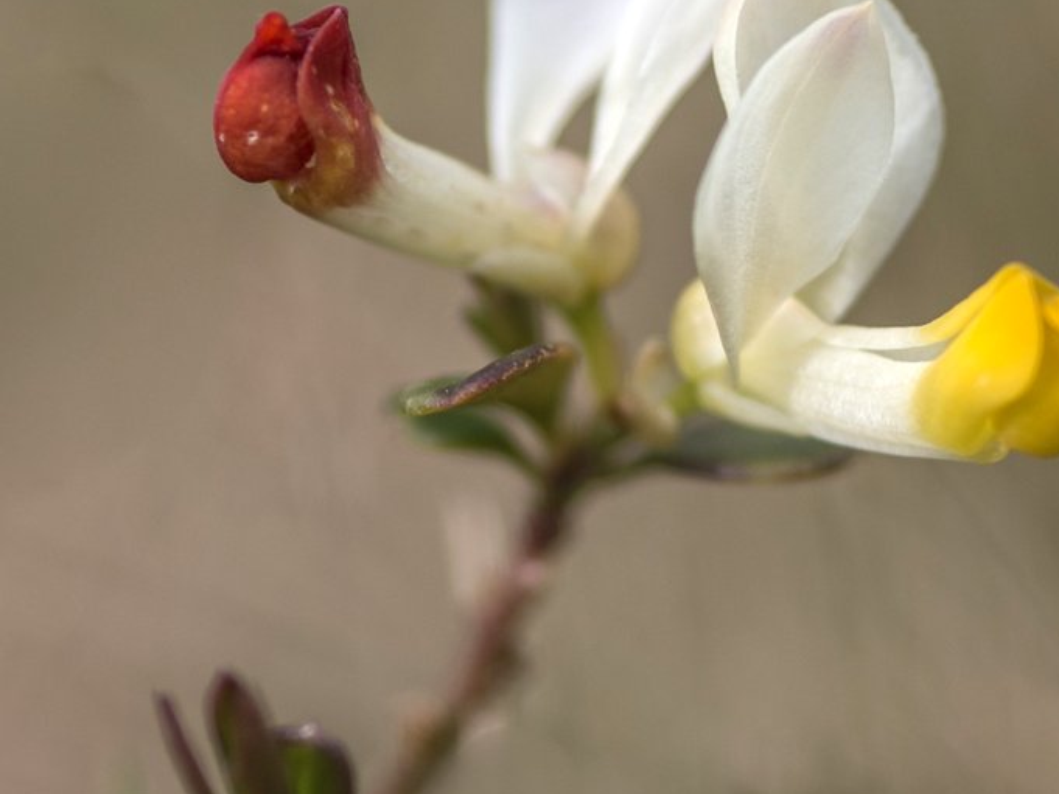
Input: Give me the range from the camera to the green leaf at [744, 452]. A rough figure will do.
Output: approx. 8 centimeters
Input: Need the white petal at [792, 171]'s length. A rough figure will do.
Output: approx. 1 centimeter
